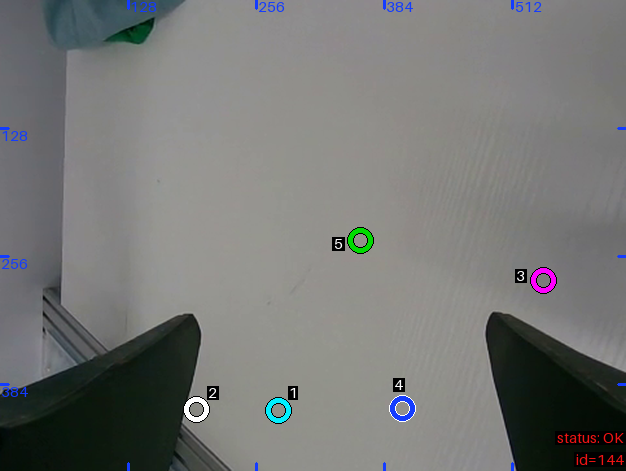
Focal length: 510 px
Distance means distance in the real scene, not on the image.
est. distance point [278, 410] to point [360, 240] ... 19 centimetres
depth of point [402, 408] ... 36 centimetres
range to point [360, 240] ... 38 centimetres
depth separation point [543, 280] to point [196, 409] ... 28 centimetres
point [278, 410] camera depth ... 46 centimetres
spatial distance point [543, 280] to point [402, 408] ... 14 centimetres
